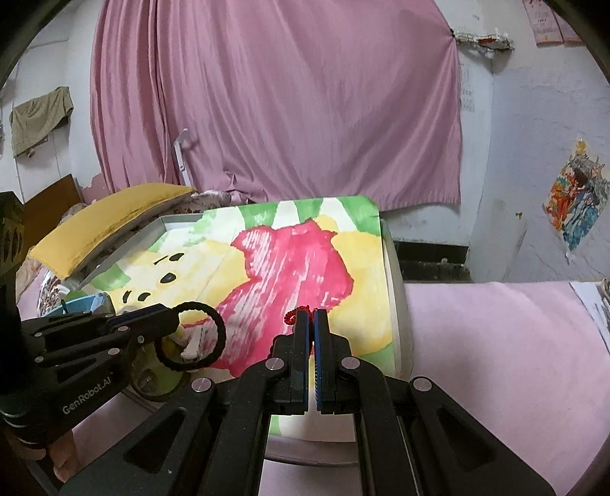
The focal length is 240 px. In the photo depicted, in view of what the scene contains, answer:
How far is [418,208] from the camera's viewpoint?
1.18 metres

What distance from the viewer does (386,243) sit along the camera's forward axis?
0.785ft

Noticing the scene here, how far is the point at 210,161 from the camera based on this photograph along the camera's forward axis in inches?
47.87

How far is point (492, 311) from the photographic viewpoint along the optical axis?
0.17 metres

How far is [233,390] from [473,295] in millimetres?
233

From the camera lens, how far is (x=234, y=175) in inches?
49.49

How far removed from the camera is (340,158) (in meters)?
1.08

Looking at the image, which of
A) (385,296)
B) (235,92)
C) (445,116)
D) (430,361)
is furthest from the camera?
(235,92)

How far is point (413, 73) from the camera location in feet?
2.45

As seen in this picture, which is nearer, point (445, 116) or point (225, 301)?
point (225, 301)

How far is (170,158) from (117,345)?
4.760 ft

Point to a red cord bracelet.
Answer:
(291, 316)

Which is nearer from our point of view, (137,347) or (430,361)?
(137,347)

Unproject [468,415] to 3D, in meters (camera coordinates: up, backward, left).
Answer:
(-0.047, -0.045, -0.049)

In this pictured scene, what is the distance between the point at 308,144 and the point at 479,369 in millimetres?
1146

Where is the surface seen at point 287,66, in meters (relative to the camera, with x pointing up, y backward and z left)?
(0.897, -0.826, 0.090)

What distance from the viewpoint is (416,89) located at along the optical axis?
0.80 m

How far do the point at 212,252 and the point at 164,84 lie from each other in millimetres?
1393
